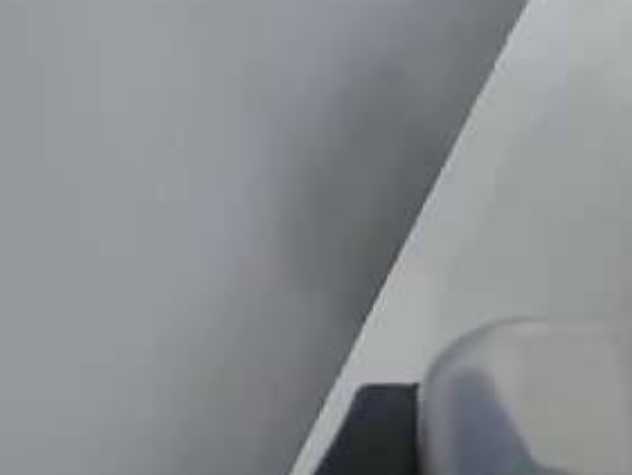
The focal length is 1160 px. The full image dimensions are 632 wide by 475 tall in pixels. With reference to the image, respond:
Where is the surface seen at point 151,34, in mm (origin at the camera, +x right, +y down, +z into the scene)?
(-68, -85, 495)

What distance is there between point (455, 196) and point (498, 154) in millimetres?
25

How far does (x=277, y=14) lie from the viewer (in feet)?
1.730

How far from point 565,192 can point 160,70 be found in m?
0.184

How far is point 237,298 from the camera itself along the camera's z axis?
54.6 centimetres

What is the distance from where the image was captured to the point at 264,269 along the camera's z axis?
551 millimetres

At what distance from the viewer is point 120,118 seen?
49.5cm

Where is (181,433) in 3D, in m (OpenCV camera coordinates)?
(-0.061, 0.089, 0.544)

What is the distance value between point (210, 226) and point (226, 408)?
88 millimetres

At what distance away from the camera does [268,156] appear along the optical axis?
1.770ft

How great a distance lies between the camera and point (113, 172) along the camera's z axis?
49.9 centimetres

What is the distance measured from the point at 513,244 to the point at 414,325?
0.053 m

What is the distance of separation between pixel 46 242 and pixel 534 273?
0.660ft

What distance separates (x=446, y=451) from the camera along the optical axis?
0.337 ft

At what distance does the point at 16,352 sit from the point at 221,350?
0.095m

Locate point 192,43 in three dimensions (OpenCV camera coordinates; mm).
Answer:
(-53, -84, 507)

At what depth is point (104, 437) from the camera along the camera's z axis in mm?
522

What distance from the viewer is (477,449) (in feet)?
0.334
